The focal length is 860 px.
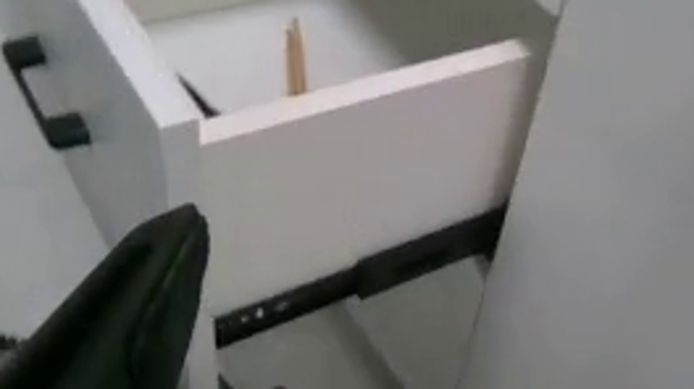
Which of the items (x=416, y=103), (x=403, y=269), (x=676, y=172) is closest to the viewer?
(x=676, y=172)

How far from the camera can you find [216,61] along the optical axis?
28.40 inches

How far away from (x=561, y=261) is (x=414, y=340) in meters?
0.264

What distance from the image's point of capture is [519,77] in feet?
1.712

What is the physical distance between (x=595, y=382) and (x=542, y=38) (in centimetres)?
22.1

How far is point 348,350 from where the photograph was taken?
36.54 inches

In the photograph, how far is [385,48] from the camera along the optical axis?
0.742 m

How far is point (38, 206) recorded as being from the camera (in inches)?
43.90

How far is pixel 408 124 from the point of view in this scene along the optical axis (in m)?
0.501

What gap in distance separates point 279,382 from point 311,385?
0.108 ft

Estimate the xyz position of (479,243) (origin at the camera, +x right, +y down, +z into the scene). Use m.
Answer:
(0.094, 0.036, 0.605)

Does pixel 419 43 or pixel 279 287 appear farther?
pixel 419 43

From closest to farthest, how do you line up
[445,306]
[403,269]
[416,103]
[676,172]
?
[676,172] → [416,103] → [403,269] → [445,306]

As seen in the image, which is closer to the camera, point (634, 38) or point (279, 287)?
point (634, 38)

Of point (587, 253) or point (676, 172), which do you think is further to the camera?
point (587, 253)

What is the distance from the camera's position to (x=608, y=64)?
43.6cm

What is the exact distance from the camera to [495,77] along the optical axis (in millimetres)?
511

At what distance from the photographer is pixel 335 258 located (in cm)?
54.7

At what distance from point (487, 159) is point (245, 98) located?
217 mm

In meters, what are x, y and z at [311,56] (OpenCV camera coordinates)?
(-0.029, -0.113, 0.730)

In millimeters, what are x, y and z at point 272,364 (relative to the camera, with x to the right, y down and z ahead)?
(-80, 184, 925)

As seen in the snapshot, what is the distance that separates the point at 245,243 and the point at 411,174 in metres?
0.109

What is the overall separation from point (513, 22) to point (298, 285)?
14.26 inches
